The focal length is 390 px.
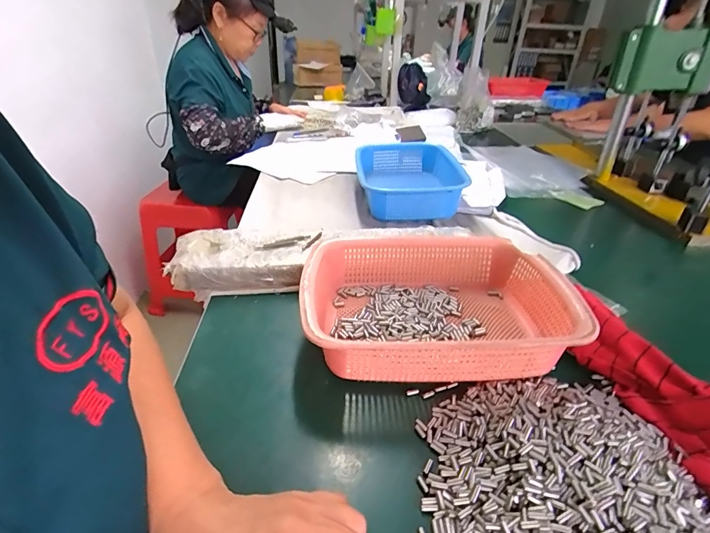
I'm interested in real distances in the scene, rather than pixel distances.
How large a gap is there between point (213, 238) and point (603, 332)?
20.08 inches

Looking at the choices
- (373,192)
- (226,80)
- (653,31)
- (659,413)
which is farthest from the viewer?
(226,80)

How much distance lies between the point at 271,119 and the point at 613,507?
1.281m

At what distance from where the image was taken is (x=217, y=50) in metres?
1.150

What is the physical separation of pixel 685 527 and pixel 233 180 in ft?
4.188

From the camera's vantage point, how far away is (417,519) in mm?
295

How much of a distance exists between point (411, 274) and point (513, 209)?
469mm

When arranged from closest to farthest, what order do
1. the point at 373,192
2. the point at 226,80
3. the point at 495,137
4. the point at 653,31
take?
the point at 373,192, the point at 653,31, the point at 226,80, the point at 495,137

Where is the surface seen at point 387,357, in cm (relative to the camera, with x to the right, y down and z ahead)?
(3.2, 8.7, 37.0)

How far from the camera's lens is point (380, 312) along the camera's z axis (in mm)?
487

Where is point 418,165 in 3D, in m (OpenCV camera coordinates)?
(0.150, -0.238, 0.911)

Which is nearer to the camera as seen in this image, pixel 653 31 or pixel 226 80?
pixel 653 31

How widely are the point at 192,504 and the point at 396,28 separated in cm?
157.4

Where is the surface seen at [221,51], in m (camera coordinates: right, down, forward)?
(-0.401, -0.645, 1.157)

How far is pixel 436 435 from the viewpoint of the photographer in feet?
1.157

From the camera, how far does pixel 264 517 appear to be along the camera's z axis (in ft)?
0.790

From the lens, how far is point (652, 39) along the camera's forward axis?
830mm

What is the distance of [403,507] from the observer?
303mm

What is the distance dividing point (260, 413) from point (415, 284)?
0.891ft

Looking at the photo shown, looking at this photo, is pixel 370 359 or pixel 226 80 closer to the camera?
pixel 370 359

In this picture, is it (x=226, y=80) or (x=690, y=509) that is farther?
(x=226, y=80)

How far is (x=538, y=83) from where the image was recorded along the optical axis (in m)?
1.771

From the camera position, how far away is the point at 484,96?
4.844 feet
